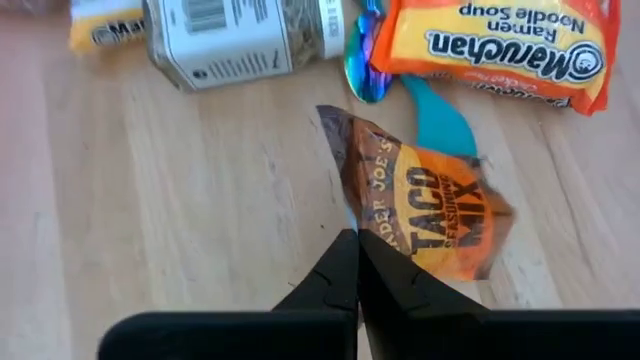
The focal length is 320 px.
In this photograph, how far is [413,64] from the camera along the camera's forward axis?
7.32 inches

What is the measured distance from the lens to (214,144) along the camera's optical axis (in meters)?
0.20

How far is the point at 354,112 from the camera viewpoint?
0.21 m

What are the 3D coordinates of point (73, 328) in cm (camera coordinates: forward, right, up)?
(18.3, -14.2, -8.3)

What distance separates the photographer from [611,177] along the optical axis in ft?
0.67

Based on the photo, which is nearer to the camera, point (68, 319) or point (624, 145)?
point (68, 319)

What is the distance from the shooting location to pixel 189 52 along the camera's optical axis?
0.559 feet

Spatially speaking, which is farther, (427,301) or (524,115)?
(524,115)

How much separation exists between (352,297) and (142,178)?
0.592ft

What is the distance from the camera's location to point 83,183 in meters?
0.20

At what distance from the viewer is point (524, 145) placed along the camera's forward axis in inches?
8.13

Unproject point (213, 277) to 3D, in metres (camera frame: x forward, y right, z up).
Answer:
(0.189, -0.064, -0.055)

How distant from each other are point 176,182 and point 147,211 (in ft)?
0.08

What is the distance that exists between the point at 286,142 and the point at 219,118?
0.05 m

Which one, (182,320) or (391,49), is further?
(391,49)

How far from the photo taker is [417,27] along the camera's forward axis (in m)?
0.19

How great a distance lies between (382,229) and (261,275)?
0.10 metres

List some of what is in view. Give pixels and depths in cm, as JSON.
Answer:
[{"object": "labelled can", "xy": [241, 35], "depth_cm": 17.0}, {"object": "ramen noodle packet", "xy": [495, 45], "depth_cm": 17.8}]
